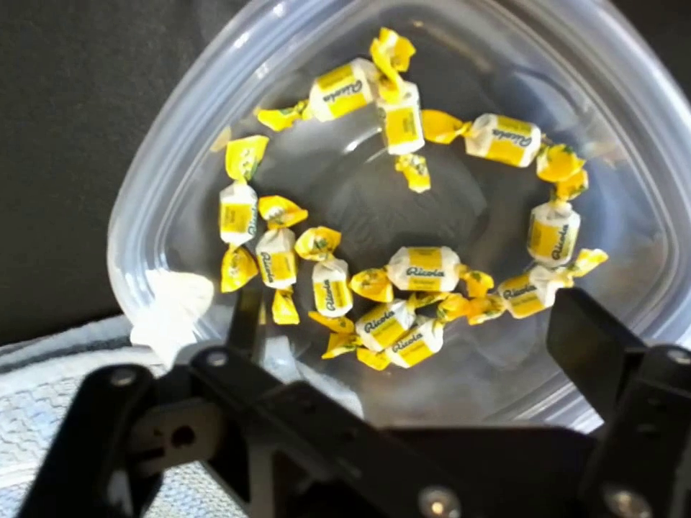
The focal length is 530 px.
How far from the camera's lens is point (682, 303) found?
20.3 centimetres

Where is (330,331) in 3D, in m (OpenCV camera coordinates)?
(-0.007, 0.032, 0.232)

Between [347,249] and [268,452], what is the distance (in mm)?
135

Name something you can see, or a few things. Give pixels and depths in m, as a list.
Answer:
- candies (425, 268): 0.208 m

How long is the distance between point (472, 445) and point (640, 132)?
0.143 m

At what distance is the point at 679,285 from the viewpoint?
20.3 cm

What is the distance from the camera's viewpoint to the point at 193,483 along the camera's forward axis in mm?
262

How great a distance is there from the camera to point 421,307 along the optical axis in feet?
0.729

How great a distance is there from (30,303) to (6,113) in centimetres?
8.9

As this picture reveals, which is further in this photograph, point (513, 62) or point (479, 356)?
point (479, 356)

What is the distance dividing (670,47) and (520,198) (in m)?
0.070

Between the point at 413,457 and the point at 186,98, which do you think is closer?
the point at 413,457

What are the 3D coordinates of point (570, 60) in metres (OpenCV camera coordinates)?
(0.076, -0.067, 0.184)

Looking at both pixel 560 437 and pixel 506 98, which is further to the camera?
pixel 506 98

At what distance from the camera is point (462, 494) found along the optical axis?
72 mm

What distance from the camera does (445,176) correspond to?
0.208m

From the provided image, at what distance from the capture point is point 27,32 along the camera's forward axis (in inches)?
7.58

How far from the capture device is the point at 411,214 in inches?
8.47
